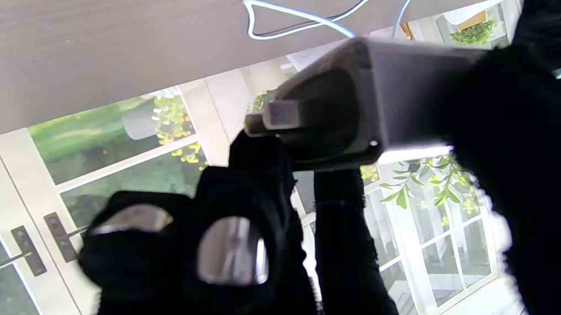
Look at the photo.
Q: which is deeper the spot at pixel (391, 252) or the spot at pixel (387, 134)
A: the spot at pixel (391, 252)
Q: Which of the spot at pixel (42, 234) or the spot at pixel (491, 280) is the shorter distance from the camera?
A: the spot at pixel (42, 234)
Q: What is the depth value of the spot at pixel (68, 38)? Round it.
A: 20 cm
